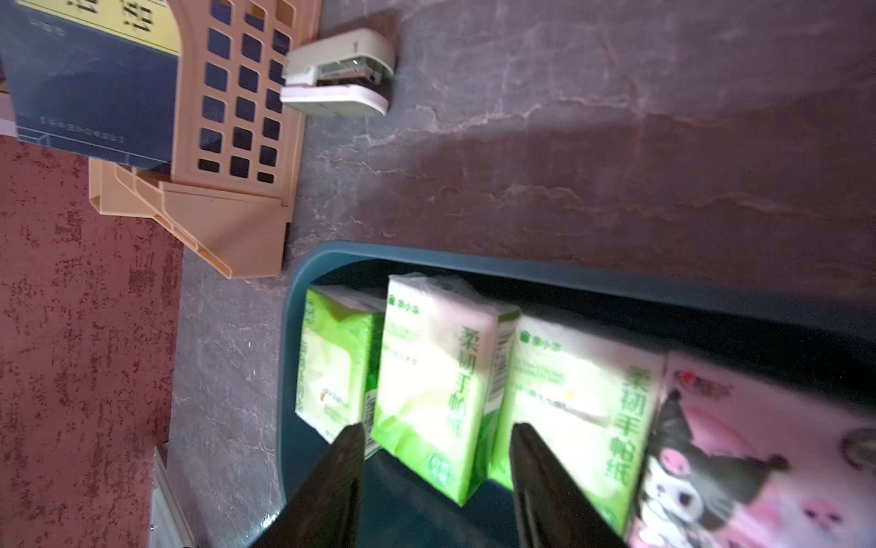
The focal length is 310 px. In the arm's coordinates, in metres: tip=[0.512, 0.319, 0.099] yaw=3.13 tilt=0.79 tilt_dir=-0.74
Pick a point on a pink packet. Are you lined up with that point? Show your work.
Pink packet: pixel (758, 471)
Where the gripper would land if lowered straight down: (468, 418)
Gap right in the image ≈ 0.078 m
Gap up in the image ≈ -0.001 m
Image right, in the arm's axes = (cos(yaw), sin(yaw)) = (cos(3.13), sin(3.13)) = (-1.000, 0.012)
Image up, in the arm's axes = (-sin(yaw), cos(yaw)) = (-0.012, -1.000)
Move = gap right × image right + gap up × image up = 0.078 × (-1.000, 0.012) + (-0.001) × (-0.012, -1.000) = (-0.078, 0.002) m
New position = tip + move = (0.512, 0.319) + (-0.078, 0.002) = (0.434, 0.321) m
Distance to move = √((-0.078)² + 0.002²) = 0.078 m
Lined up (within 0.02 m)? 0.078 ≥ 0.02, so no
